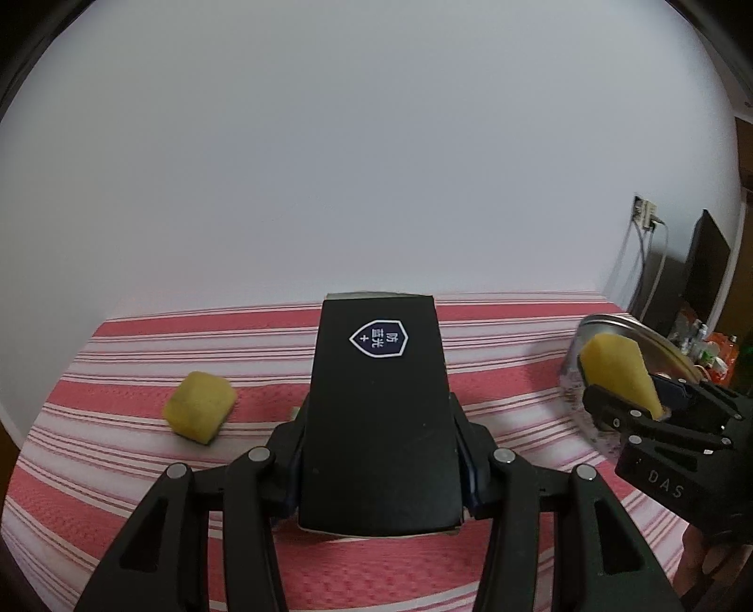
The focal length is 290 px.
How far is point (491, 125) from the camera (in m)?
0.374
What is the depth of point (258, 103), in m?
0.286
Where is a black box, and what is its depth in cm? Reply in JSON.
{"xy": [379, 423], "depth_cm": 8.1}
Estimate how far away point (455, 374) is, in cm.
32.9
